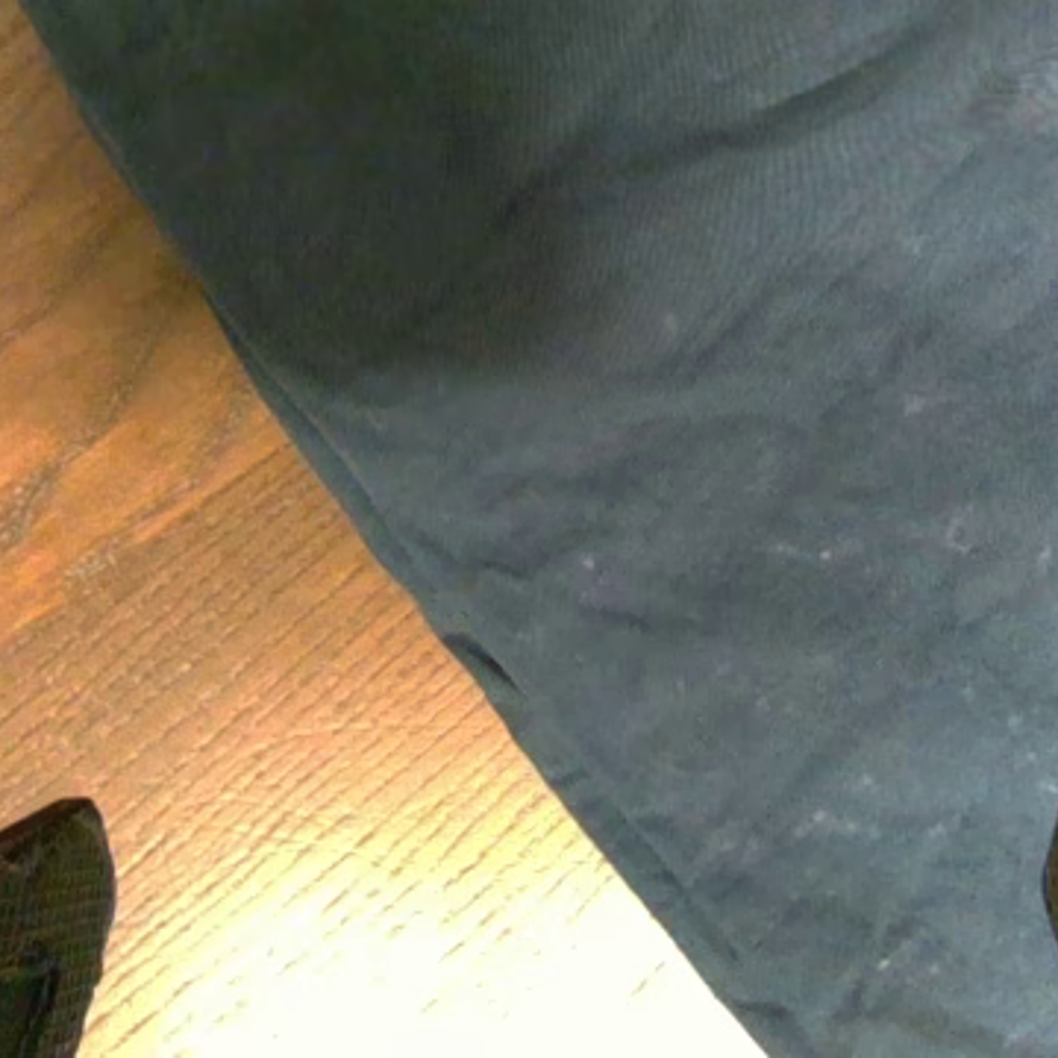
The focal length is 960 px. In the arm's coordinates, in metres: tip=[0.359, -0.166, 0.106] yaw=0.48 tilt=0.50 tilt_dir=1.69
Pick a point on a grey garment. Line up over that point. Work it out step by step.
Grey garment: pixel (883, 362)
Where the gripper would land: (473, 708)
Error right in the image ≈ 0.088 m
Error up in the image ≈ 0.075 m
Image right, in the arm's axes = (cos(yaw), sin(yaw)) = (cos(0.48), sin(0.48)) = (0.887, 0.462)
Image up, in the arm's axes = (-sin(yaw), cos(yaw)) = (-0.462, 0.887)
Move = error right × image right + error up × image up = 0.088 × (0.887, 0.462) + 0.075 × (-0.462, 0.887) = (0.043, 0.107) m
Goal = tip + move = (0.359, -0.166) + (0.043, 0.107) = (0.402, -0.059) m
Length of the move = √(0.043² + 0.107²) = 0.115 m
Lined up already (within 0.02 m)? 0.115 ≥ 0.02, so no
